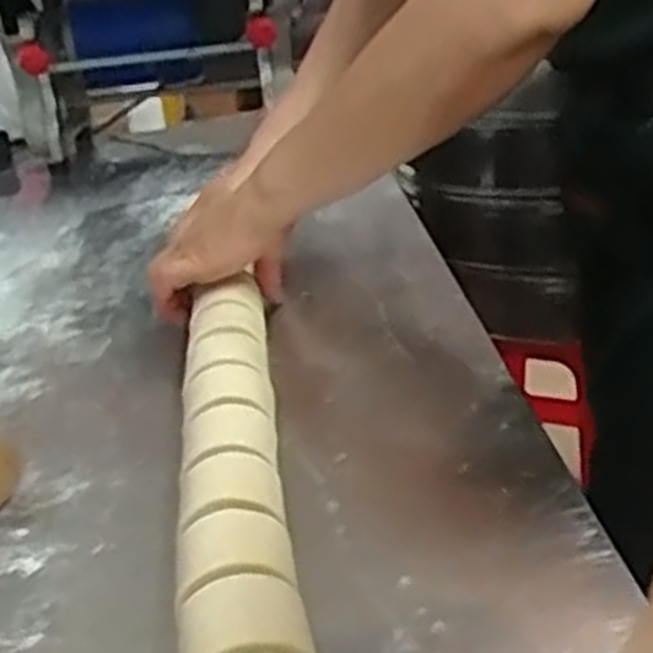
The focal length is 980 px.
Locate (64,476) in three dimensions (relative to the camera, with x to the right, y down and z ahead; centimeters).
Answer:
(-15.4, 8.9, 58.0)

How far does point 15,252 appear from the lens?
3.280ft

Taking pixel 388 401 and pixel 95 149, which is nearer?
pixel 388 401

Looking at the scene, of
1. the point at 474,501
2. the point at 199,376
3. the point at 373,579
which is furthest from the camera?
the point at 199,376

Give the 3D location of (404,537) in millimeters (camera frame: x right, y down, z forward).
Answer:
(39, 105, 483)

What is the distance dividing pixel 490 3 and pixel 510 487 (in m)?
0.29

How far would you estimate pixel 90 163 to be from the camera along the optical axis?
4.793 feet

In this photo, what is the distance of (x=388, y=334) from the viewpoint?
28.41 inches

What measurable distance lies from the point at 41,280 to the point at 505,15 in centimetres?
49.8

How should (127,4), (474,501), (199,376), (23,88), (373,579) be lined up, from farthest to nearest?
1. (127,4)
2. (23,88)
3. (199,376)
4. (474,501)
5. (373,579)

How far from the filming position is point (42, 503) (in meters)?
0.56

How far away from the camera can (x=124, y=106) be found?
1.54m

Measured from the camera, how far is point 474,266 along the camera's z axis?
1396mm

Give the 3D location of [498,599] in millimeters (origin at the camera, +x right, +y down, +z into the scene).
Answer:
(79, 125, 437)

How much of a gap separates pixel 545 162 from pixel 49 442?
846 millimetres

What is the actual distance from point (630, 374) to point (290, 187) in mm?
358

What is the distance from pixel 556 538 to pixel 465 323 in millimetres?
268

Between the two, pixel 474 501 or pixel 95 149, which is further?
pixel 95 149

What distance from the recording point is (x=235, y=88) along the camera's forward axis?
147.4cm

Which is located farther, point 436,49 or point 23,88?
point 23,88

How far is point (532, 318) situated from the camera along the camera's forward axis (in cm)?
144.8

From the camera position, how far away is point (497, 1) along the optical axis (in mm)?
602

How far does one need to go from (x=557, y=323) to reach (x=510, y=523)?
1006 millimetres
